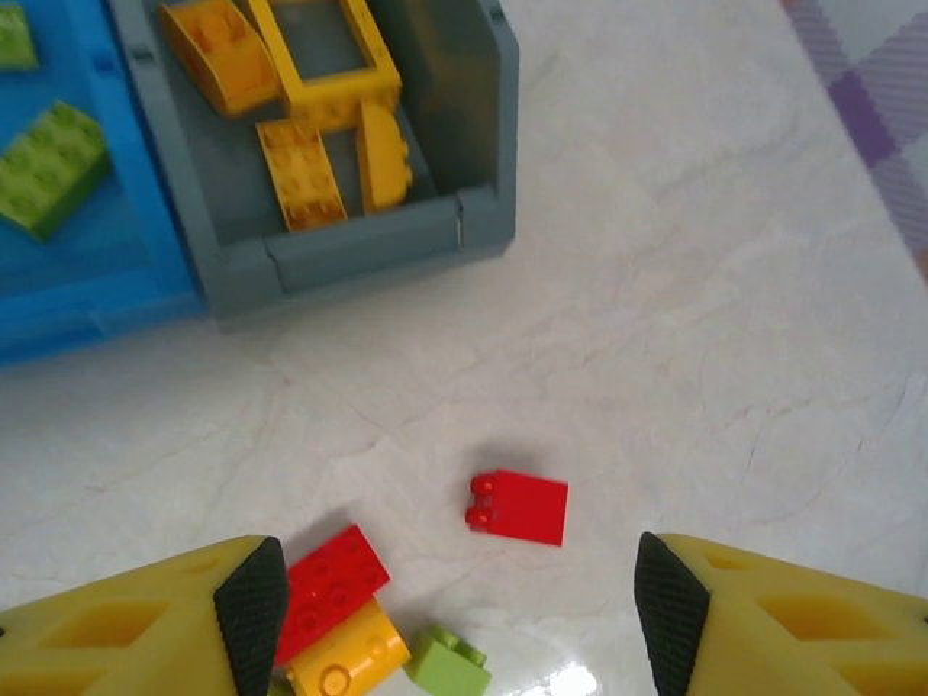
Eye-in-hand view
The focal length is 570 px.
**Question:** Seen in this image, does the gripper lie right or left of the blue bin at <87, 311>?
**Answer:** right

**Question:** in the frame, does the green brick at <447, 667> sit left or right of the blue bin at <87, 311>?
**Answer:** right

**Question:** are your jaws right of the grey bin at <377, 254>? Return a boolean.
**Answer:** true

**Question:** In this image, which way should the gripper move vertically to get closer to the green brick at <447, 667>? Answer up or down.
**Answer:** down

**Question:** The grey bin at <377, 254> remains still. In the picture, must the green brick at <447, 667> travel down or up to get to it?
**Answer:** up

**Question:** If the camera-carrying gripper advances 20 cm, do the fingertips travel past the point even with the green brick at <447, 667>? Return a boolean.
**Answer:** true

